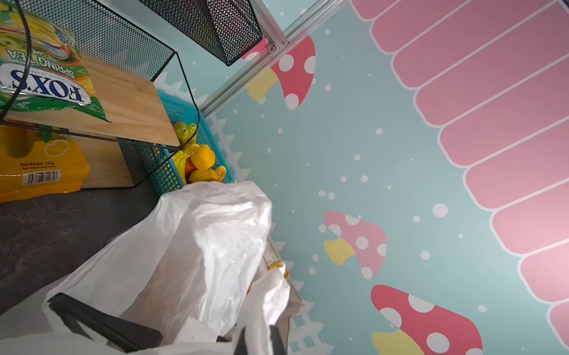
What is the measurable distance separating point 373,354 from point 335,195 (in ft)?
1.339

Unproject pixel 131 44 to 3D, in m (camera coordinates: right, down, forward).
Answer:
(-0.331, -0.266, 0.551)

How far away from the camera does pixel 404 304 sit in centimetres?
69.9

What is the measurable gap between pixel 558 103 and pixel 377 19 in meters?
0.425

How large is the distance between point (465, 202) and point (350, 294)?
350 millimetres

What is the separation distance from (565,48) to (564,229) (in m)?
0.351

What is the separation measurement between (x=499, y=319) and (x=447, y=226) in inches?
8.50

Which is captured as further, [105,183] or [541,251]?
[541,251]

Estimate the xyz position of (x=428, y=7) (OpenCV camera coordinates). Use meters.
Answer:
(0.342, -0.384, 0.703)

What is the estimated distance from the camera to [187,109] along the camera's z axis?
811 millimetres

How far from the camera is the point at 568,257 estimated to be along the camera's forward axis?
23.95 inches

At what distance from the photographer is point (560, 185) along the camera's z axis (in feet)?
2.017

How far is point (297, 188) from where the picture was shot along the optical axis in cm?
79.3

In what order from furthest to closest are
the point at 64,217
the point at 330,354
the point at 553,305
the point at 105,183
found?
the point at 330,354, the point at 553,305, the point at 105,183, the point at 64,217

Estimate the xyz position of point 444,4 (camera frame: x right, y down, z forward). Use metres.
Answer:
(0.372, -0.383, 0.693)

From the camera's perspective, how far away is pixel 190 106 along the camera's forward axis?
812 millimetres

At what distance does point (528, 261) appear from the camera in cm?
62.7

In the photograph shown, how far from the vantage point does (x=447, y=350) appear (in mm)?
668

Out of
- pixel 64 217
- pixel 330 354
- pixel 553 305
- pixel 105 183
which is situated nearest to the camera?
pixel 64 217

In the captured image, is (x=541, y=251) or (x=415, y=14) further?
(x=415, y=14)

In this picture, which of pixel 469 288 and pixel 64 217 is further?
pixel 469 288

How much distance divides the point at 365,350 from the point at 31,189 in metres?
0.812

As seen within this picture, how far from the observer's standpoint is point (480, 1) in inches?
26.41
